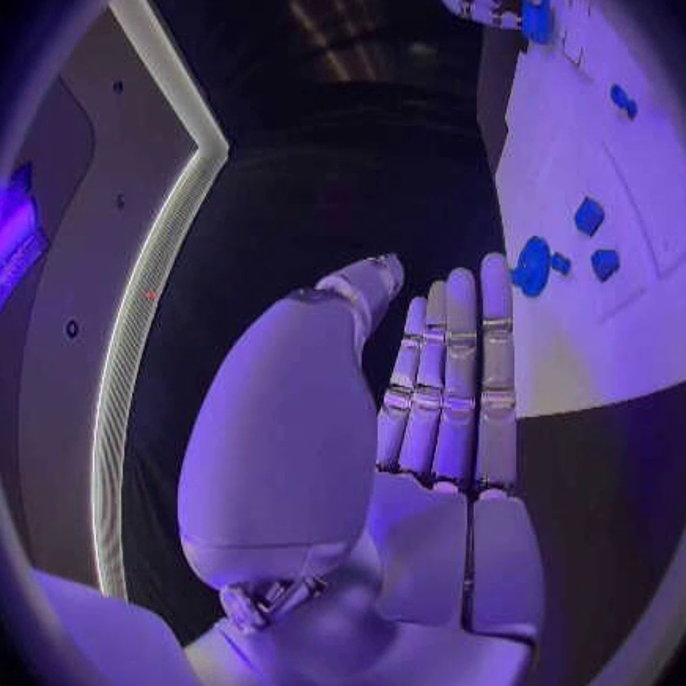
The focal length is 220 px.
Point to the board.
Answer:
[652, 329]

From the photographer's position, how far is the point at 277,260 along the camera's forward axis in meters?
0.901

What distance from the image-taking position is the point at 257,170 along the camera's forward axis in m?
1.201

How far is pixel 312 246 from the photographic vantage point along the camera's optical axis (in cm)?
87.0

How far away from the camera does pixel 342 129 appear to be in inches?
42.10

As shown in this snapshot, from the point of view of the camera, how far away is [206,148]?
1371 mm

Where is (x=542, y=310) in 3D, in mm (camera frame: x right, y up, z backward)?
(234, 32, -184)

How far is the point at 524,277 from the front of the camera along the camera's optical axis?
0.678 feet

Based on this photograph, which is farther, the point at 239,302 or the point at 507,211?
the point at 239,302

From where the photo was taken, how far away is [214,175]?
1437 mm

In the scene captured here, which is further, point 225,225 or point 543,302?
point 225,225

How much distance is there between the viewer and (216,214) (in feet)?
3.926

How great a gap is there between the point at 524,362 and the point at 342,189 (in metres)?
0.952

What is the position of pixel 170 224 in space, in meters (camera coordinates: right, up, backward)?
(-1.264, 0.694, -1.186)

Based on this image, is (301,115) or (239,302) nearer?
(239,302)

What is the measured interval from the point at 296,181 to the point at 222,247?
0.502m

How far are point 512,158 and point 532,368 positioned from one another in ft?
0.969

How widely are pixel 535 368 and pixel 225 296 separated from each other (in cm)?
110.6
